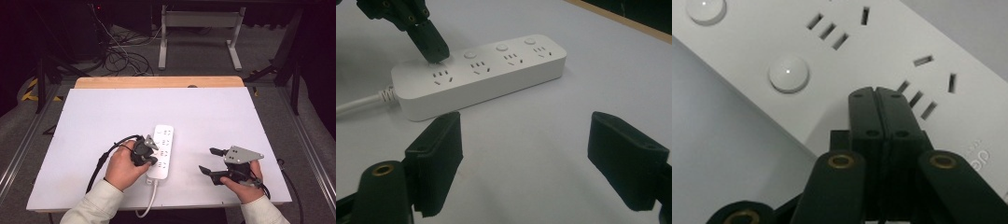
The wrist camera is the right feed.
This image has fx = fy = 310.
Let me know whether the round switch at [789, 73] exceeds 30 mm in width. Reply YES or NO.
NO
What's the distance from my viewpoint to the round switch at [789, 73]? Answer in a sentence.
The round switch at [789, 73] sits 112 mm from the camera.
